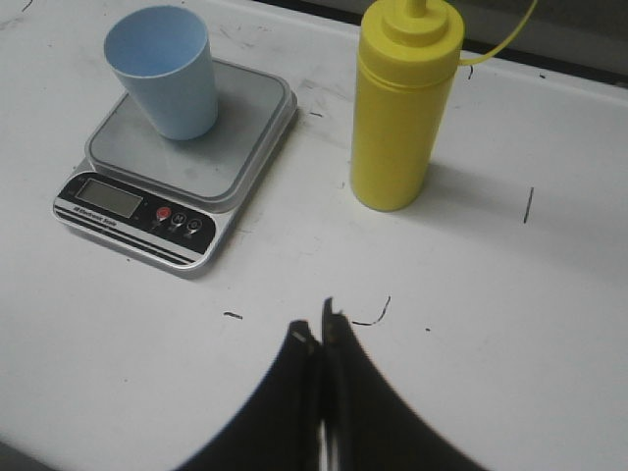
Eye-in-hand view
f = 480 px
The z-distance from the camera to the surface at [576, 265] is 0.386 metres.
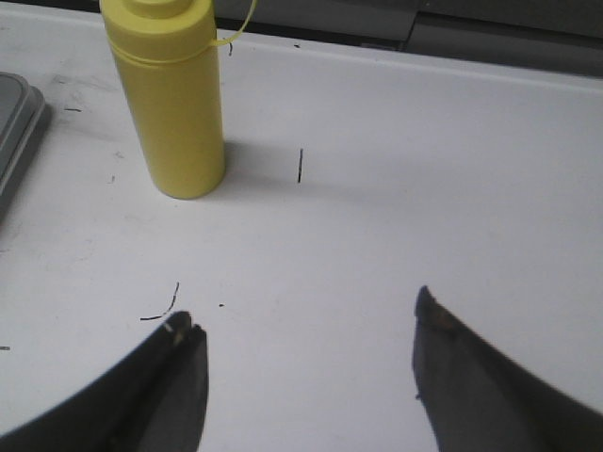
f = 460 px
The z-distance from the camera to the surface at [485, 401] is 0.075 metres.
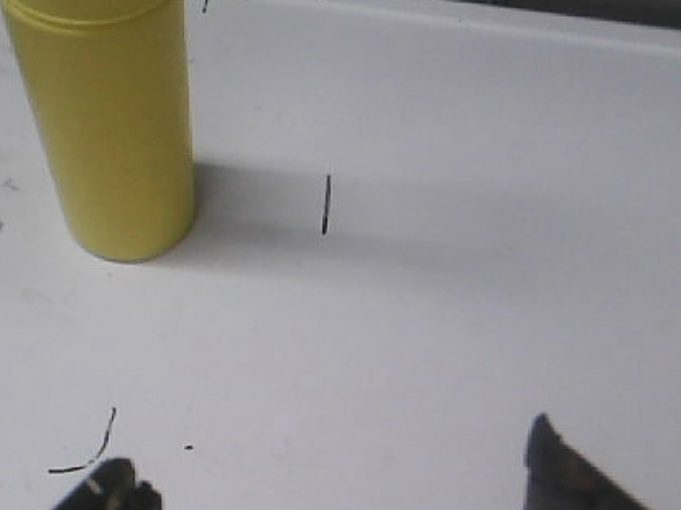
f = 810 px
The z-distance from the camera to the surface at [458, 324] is 0.387 metres.
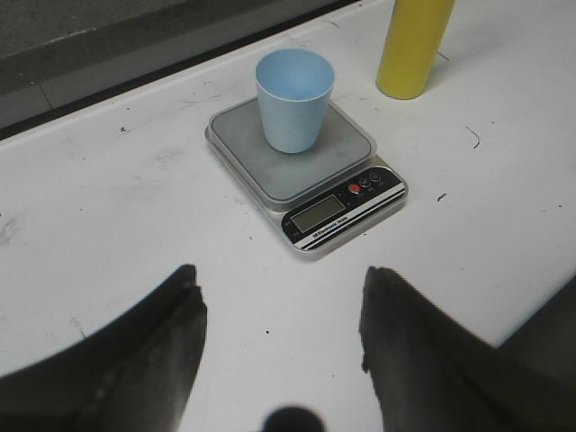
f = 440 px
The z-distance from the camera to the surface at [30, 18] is 0.486 metres.
